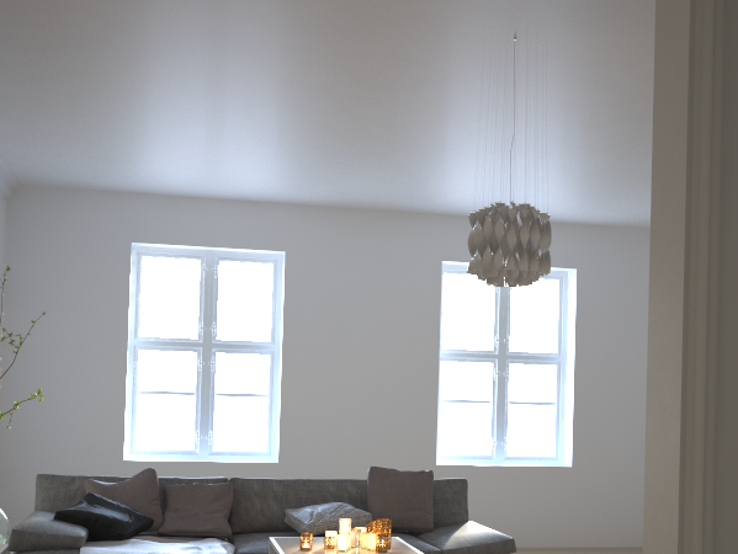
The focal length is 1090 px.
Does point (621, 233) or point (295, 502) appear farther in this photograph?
point (621, 233)

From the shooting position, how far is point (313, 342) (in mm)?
8925

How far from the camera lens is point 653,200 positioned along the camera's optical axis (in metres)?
2.03

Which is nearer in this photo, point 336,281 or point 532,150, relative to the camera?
point 532,150

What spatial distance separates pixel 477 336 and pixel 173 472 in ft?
9.21

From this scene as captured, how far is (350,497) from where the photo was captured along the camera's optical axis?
21.5ft

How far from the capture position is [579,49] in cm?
484

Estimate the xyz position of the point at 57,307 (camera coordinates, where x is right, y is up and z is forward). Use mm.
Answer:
(-2400, -242, 8614)

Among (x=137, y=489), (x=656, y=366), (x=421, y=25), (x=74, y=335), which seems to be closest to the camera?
(x=656, y=366)

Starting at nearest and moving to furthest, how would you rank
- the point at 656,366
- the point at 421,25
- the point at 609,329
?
the point at 656,366, the point at 421,25, the point at 609,329

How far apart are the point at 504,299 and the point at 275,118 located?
3.77m

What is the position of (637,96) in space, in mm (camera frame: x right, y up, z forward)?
(1351, 905, 5511)

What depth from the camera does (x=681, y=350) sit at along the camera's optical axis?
1875 millimetres

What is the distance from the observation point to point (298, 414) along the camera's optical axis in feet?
29.0

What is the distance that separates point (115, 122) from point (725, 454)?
17.2 ft

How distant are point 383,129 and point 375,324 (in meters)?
2.89

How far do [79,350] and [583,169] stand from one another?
411 centimetres

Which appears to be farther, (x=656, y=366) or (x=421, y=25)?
(x=421, y=25)

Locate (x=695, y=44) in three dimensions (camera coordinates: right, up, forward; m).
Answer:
(0.58, 0.41, 1.94)

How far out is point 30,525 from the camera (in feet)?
17.8

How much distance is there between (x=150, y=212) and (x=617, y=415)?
4262 millimetres

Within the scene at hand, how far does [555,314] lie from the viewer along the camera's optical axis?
9581 mm

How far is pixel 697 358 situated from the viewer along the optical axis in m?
1.87
